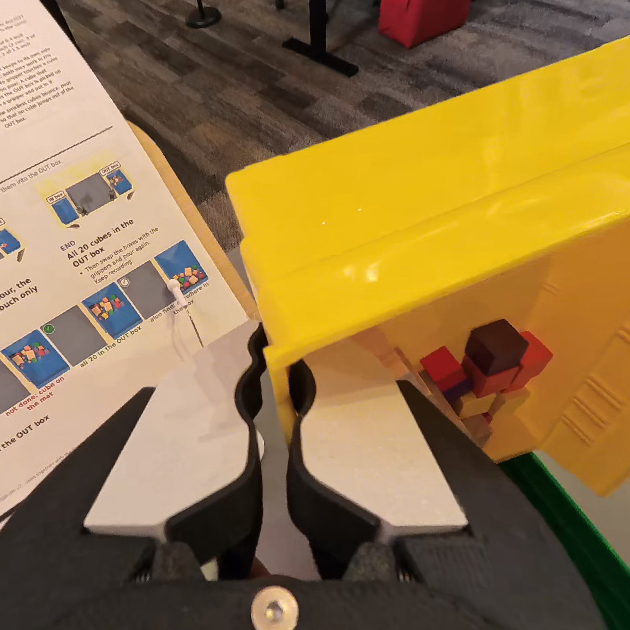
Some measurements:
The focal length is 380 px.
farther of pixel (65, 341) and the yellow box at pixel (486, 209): pixel (65, 341)
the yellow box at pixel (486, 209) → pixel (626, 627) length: 40.7 centimetres
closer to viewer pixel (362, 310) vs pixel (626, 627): pixel (362, 310)
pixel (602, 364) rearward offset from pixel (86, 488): 15.8 centimetres
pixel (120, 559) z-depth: 5.2 centimetres
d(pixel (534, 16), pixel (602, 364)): 302.3 centimetres
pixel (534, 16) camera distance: 247.6 centimetres
